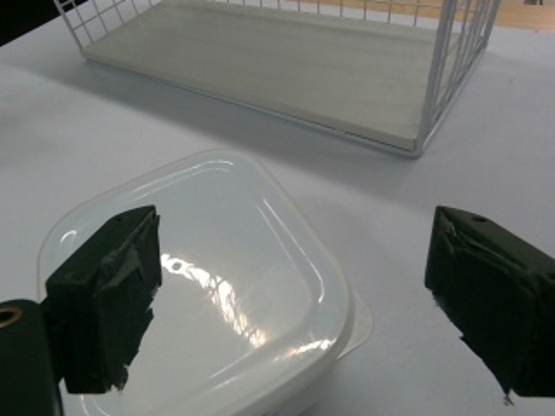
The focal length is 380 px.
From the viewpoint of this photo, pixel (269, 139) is 30 cm away.
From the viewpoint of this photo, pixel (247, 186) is 27 cm away.
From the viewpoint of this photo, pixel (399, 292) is 21 cm away.
